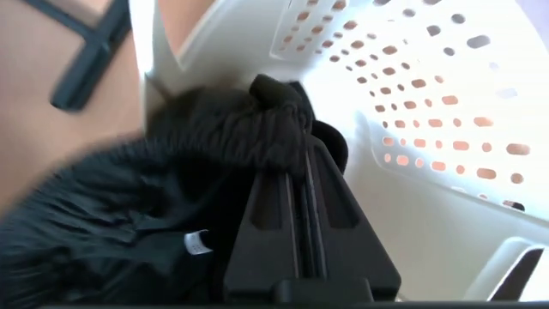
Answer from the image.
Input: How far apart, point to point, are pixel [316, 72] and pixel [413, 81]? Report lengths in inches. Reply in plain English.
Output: The estimated distance from pixel [413, 81] to pixel [316, 72] is 6.5in.
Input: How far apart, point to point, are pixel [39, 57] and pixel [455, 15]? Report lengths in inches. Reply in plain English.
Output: The estimated distance from pixel [455, 15] to pixel [39, 57] is 21.7in.
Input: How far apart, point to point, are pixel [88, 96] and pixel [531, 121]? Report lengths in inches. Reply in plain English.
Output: The estimated distance from pixel [531, 121] to pixel [88, 96] is 23.0in.
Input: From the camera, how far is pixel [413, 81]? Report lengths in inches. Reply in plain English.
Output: The distance between the lens and pixel [413, 81] is 15.5in.
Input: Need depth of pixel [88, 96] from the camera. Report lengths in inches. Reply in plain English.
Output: Along the camera's viewing axis, pixel [88, 96] is 17.0in out.
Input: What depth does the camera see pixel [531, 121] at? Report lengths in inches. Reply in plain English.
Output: Pixel [531, 121] is at a depth of 11.7in.
